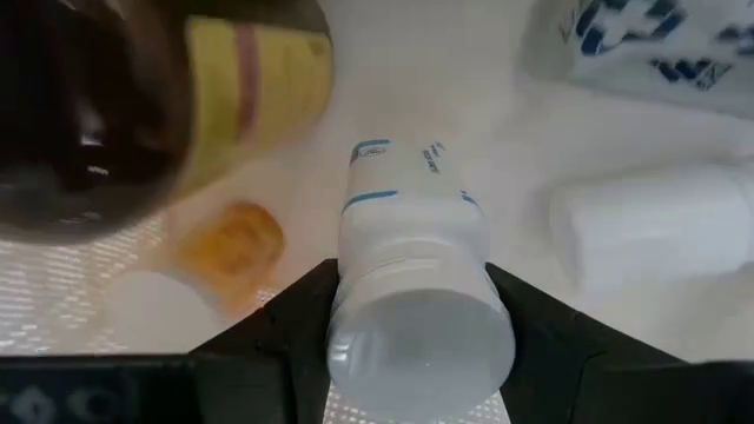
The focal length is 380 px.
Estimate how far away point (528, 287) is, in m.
0.087
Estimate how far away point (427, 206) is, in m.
0.089
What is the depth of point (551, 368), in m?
0.068
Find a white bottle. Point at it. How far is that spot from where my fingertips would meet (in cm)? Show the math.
Where the fingertips would meet: at (415, 282), depth ≈ 11.0 cm
White bottle: at (422, 346), depth ≈ 7.5 cm
Ahead = object depth - fingertip depth = 7.5 - 11.0 = -3.5 cm
Right of the fingertips ≈ -0.2 cm
Down from the fingertips ≈ 0.7 cm
Distance = sqrt(ahead^2 + right^2 + down^2) = sqrt((-3.5)^2 + (-0.2)^2 + 0.7^2) = 3.6 cm
